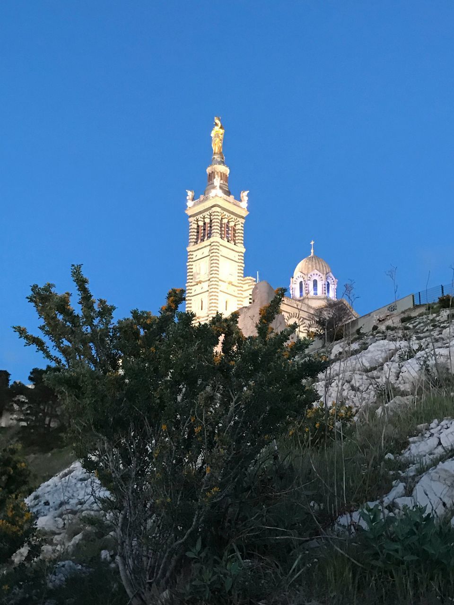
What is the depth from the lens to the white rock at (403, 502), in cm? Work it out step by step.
Opposite edges: (393, 504), (413, 501)
Physical size parallel to the image plane ≈ 17.2 cm
Apparent size = sqrt((413 - 393)^2 + (504 - 501)^2) = 20 px
Focal length ≈ 550 px
Depth = focal length * physical size / apparent size = 550 * 17.2 / 20 = 473.0 cm
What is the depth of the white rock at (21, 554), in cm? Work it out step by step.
Opposite edges: (12, 562), (29, 549)
Physical size parallel to the image plane ≈ 28.1 cm
Apparent size = sqrt((29 - 12)^2 + (562 - 549)^2) = 21 px
Depth = focal length * physical size / apparent size = 550 * 28.1 / 21 = 736.0 cm
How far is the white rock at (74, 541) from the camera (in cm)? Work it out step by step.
Opposite edges: (83, 532), (67, 549)
Physical size parallel to the image plane ≈ 30.3 cm
Apparent size = sqrt((83 - 67)^2 + (549 - 532)^2) = 23 px
Depth = focal length * physical size / apparent size = 550 * 30.3 / 23 = 724.6 cm
